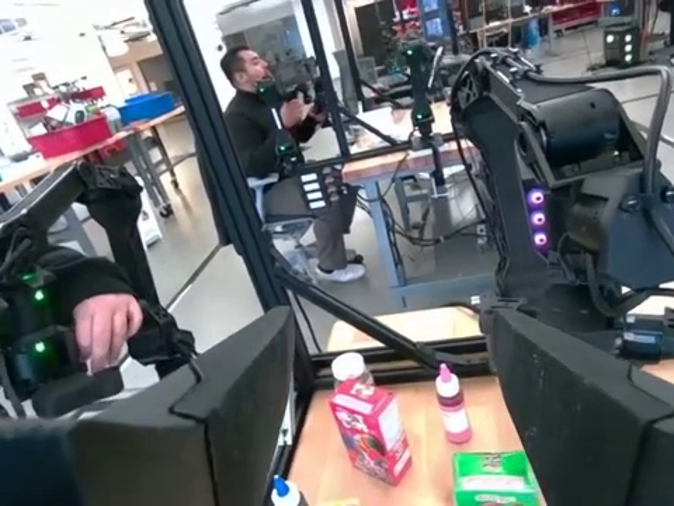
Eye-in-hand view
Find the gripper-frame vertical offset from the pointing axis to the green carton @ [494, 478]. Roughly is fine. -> Move 11 in down.
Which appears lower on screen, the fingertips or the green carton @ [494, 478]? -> In the photo, the green carton @ [494, 478] appears lower than the fingertips.
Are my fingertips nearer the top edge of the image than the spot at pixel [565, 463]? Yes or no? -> Yes.
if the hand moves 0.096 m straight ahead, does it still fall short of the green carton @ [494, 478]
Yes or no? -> Yes.
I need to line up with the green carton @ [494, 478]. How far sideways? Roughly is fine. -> I'd say 5 in to the right.
